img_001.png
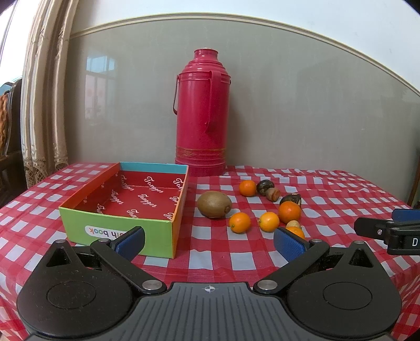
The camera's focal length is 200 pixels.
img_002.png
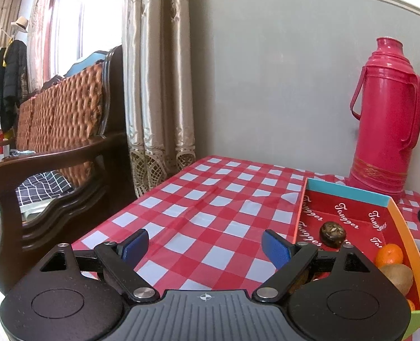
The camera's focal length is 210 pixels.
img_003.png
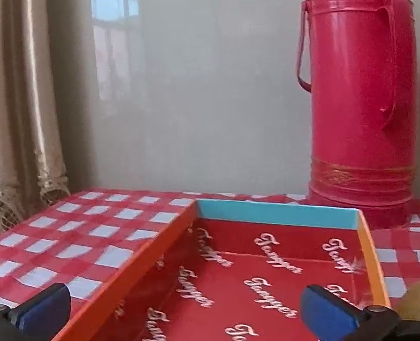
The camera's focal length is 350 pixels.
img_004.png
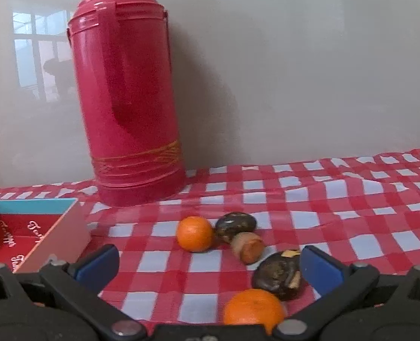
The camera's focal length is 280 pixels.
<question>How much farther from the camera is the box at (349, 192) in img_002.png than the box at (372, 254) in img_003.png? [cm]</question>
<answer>6.5 centimetres</answer>
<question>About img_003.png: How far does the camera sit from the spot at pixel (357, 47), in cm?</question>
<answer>36.2 centimetres</answer>
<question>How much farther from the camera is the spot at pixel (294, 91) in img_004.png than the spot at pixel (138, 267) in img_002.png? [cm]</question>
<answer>26.1 centimetres</answer>
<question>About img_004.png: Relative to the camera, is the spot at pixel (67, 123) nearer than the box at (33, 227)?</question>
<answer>No</answer>
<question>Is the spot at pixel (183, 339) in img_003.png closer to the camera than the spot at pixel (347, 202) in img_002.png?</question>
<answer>Yes</answer>
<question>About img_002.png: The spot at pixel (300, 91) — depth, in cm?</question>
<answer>50.2 centimetres</answer>
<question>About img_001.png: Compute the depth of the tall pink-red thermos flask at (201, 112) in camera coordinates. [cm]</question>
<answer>48.2 centimetres</answer>
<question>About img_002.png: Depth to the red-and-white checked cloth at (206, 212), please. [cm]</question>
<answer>34.3 centimetres</answer>
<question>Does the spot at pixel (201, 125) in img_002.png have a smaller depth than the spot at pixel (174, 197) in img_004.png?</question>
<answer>No</answer>
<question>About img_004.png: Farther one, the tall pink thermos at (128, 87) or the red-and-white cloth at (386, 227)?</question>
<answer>The tall pink thermos</answer>
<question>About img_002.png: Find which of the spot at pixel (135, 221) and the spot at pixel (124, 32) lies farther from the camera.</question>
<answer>The spot at pixel (124, 32)</answer>
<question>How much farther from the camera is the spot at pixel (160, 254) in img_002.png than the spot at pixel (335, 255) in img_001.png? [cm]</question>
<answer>16.9 centimetres</answer>
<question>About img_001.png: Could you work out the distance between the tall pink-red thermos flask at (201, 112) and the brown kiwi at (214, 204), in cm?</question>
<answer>26.6 centimetres</answer>
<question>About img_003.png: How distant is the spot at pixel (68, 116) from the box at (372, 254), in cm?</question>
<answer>63.2 centimetres</answer>
